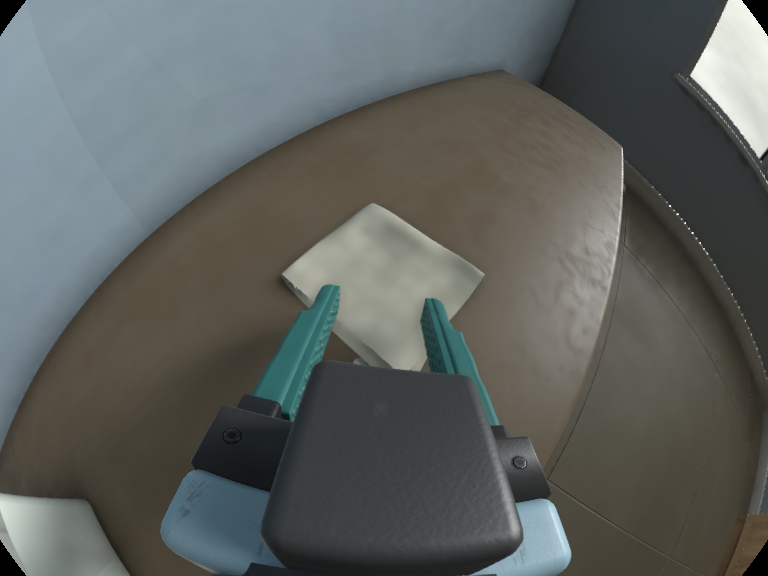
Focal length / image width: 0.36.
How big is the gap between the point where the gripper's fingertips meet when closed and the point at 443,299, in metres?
0.052

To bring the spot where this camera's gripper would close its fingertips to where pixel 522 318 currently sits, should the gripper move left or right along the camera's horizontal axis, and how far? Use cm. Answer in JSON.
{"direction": "right", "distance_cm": 11.0}

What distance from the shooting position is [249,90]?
0.187 meters

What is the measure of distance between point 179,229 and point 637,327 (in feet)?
3.263

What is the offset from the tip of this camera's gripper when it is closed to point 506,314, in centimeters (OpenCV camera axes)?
(9.6, 1.1, 2.9)

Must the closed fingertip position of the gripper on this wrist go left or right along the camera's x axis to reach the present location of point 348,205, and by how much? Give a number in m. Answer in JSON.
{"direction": "left", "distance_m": 0.029}

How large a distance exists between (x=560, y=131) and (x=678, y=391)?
866mm

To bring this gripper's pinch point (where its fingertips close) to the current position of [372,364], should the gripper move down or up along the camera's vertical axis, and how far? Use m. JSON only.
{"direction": "down", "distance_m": 0.039}

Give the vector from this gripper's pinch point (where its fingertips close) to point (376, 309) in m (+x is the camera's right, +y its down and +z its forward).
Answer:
(-0.003, 0.005, 0.018)

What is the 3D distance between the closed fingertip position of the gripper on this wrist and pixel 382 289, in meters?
0.027

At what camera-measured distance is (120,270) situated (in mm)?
176

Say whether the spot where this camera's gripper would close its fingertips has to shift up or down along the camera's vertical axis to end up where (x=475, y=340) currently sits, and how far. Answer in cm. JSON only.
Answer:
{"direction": "down", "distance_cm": 2.7}

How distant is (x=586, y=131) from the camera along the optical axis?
42.3cm

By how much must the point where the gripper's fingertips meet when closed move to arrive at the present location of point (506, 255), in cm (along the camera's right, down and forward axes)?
(10.8, -3.8, 5.5)

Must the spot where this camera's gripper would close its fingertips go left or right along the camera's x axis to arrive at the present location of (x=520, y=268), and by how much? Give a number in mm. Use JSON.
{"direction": "right", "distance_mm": 120}

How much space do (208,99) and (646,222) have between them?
1.465 m

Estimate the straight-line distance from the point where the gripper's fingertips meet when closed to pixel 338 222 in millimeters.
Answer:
89

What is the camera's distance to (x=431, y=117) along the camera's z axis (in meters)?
0.321

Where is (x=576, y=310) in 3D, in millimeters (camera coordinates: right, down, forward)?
(173, 20, 207)

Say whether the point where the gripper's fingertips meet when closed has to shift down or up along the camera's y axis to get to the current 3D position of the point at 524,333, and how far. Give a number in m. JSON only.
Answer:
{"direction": "down", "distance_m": 0.025}
